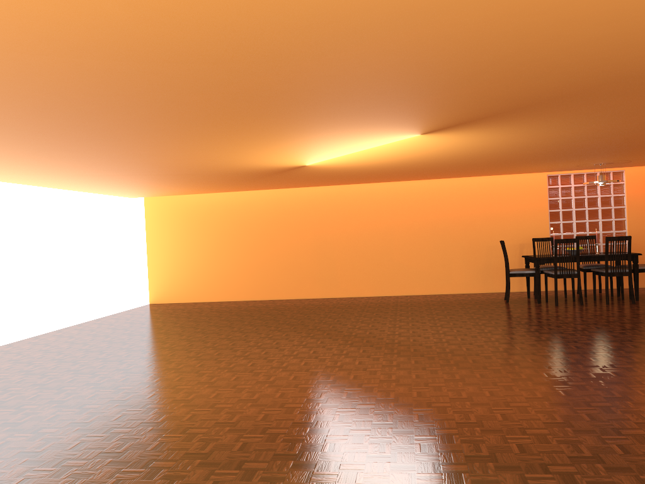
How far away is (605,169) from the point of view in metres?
8.13

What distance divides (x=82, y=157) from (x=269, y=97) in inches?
93.4

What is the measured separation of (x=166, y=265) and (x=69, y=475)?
6914 mm

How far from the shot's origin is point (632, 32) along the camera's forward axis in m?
2.20

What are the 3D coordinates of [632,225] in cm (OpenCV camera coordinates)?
(449, -23, 808)

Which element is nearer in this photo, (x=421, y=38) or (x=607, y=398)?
(x=421, y=38)

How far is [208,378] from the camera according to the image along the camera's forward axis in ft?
13.1

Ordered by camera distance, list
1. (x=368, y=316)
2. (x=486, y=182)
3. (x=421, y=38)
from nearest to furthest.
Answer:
(x=421, y=38)
(x=368, y=316)
(x=486, y=182)

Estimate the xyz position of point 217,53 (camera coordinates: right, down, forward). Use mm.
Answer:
(-415, -745, 2212)

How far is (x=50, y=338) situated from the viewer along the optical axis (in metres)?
6.15

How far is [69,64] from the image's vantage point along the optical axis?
2253 mm

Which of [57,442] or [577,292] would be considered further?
[577,292]

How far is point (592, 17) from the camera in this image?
2.02 m

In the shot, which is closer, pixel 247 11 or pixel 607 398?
pixel 247 11

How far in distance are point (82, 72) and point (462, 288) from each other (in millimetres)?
6988

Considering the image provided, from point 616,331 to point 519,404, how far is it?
2.47 meters

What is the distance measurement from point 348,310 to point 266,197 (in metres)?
2.59

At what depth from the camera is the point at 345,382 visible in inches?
145

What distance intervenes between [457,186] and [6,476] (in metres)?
7.16

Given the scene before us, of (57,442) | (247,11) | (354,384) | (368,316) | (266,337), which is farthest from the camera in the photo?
(368,316)

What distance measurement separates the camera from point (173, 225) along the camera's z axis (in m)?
9.10

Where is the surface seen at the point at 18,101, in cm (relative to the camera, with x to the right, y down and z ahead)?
(-151, -70, 278)

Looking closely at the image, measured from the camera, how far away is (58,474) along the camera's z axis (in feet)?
7.94
